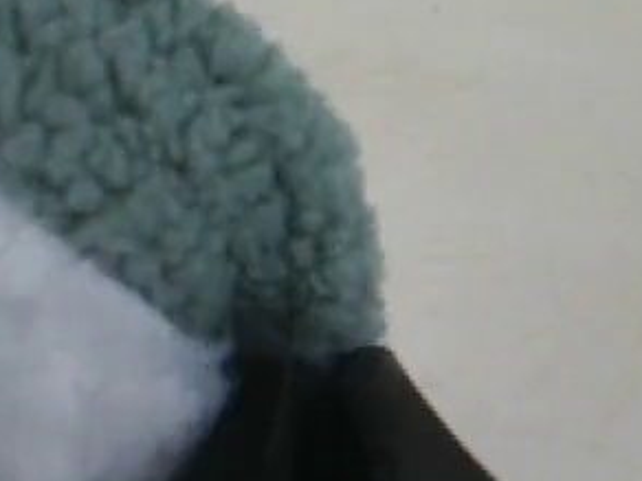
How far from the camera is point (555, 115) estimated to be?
0.362 m

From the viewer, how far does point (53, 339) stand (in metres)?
0.112

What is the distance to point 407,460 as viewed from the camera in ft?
0.299

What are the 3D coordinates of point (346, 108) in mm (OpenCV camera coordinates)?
(8, -40, 325)

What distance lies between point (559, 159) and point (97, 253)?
10.50 inches

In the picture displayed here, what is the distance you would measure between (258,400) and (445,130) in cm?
24.7

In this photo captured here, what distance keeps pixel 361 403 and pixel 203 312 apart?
2.6 centimetres

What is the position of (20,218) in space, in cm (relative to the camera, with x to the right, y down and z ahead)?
(-3.2, -0.2, 11.3)

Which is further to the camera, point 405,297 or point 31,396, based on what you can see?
point 405,297

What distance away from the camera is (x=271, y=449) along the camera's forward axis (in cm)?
9.4

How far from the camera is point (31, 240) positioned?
113mm

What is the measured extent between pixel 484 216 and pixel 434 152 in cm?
2.6

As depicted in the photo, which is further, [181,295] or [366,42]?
[366,42]

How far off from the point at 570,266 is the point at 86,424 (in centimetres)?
26.8

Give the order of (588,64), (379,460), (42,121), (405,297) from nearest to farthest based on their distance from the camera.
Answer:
(379,460) < (42,121) < (405,297) < (588,64)

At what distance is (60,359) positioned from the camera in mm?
112

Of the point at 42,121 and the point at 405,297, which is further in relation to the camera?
the point at 405,297

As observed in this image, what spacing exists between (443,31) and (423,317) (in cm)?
9.1

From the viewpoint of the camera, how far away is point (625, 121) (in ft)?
1.232

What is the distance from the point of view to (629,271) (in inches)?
14.55

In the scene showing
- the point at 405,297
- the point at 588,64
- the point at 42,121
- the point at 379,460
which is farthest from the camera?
the point at 588,64

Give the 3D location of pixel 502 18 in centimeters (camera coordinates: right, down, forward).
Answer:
(6.0, -7.3, 35.6)

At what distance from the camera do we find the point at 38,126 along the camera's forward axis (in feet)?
0.368
